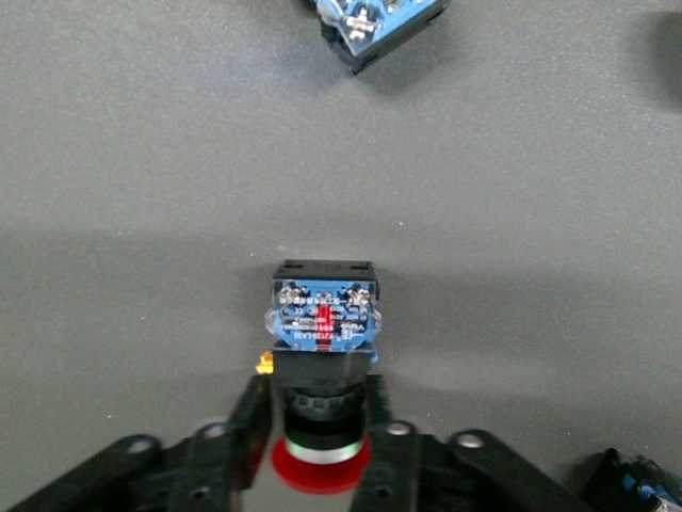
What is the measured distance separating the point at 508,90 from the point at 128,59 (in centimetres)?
13.1

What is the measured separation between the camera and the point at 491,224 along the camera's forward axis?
152 millimetres

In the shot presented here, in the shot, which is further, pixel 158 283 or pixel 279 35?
pixel 158 283

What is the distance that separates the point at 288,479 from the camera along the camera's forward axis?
5.27 inches

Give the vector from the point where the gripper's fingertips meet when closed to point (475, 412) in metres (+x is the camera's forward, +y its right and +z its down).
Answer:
(0.006, 0.065, 0.000)

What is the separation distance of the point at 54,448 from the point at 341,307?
0.148m

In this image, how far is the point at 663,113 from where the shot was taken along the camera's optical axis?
0.470ft

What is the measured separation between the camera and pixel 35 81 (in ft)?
0.467

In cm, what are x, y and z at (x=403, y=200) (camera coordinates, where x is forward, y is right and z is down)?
(15.1, 2.2, -2.2)

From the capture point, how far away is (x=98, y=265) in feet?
0.516

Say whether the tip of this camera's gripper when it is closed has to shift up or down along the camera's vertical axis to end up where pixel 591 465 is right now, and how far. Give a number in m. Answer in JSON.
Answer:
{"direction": "down", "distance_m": 0.026}

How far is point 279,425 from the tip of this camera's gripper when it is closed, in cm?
1.9

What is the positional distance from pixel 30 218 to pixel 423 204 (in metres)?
0.147

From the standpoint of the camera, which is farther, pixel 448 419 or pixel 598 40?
pixel 448 419

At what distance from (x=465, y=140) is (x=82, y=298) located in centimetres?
15.7

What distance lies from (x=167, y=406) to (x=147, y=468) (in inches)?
2.78

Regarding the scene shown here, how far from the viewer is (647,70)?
14.0 cm

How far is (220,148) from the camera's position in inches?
5.79

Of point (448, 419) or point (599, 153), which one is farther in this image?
point (448, 419)

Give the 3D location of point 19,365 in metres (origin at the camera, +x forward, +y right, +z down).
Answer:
(0.167, -0.133, 0.043)

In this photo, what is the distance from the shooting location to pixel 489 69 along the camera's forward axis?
14.0 centimetres

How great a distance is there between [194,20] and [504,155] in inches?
4.57

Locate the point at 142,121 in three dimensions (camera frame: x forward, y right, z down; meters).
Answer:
(0.145, -0.071, -0.049)

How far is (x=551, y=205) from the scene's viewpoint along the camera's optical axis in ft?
0.495

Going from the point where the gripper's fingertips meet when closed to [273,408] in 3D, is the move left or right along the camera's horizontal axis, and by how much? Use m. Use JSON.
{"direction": "left", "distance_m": 0.018}
